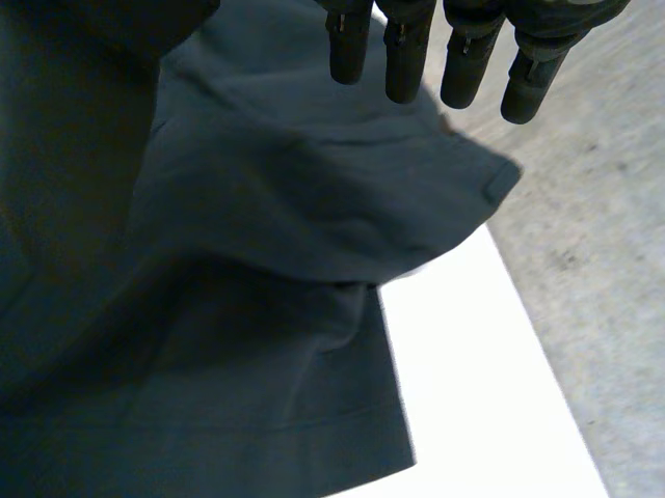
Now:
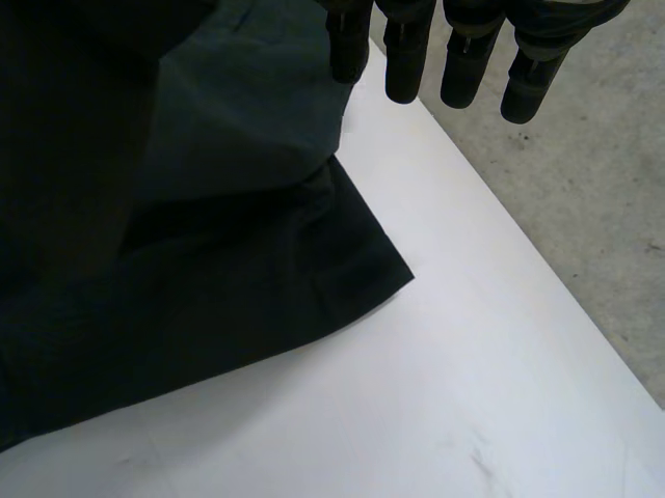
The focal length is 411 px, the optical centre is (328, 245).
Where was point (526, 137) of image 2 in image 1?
[571, 258]
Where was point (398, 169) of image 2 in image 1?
[427, 276]
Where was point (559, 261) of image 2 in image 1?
[577, 401]
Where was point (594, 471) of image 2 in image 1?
out of view
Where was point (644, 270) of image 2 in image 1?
out of view
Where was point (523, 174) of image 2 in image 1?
[559, 296]
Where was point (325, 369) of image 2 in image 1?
out of view
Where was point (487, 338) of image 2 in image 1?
out of view
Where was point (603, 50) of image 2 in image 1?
out of view
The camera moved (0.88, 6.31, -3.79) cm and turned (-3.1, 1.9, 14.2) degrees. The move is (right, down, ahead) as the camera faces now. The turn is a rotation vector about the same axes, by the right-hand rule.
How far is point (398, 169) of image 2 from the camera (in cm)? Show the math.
Match in image 1: (427, 276)
Lens distortion: small
Corrected for the turn = (427, 276) rotated by (3.1, -1.9, -14.2) degrees = (415, 230)
Disparity in y = 230 - 169 = 61 px
Pixels from centre = 230 - 245 = -15 px
Depth = (focal length * move down - pixels from centre * move ahead) / disparity = (411 * 6.31 - (-15) * (-3.79)) / 61 = (2593.41 - 56.85) / 61 = 2536.56 / 61 = 41.6 cm
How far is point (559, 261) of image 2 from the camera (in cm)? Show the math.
Match in image 1: (577, 401)
Lens distortion: small
Corrected for the turn = (577, 401) rotated by (3.1, -1.9, -14.2) degrees = (582, 312)
Disparity in y = 312 - 261 = 51 px
Pixels from centre = 312 - 245 = 67 px
Depth = (focal length * move down - pixels from centre * move ahead) / disparity = (411 * 6.31 - 67 * (-3.79)) / 51 = (2593.41 - (-253.93)) / 51 = 2847.34 / 51 = 55.8 cm
